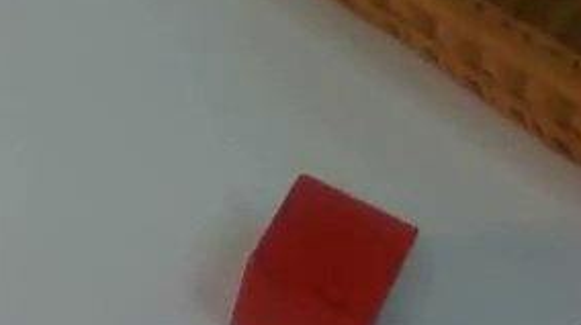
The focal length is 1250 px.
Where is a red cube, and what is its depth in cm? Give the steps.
Pixel: (326, 262)
Edges: (259, 248), (380, 308)
Size in pixels = sqrt((380 - 259)^2 + (308 - 248)^2) = 135 px
Real size: about 4.8 cm
Depth = focal length * real size / size in pixels = 1250 * 4.8 / 135 = 44.4 cm
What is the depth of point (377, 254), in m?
0.455
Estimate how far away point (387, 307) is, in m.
0.503
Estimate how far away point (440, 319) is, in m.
0.502
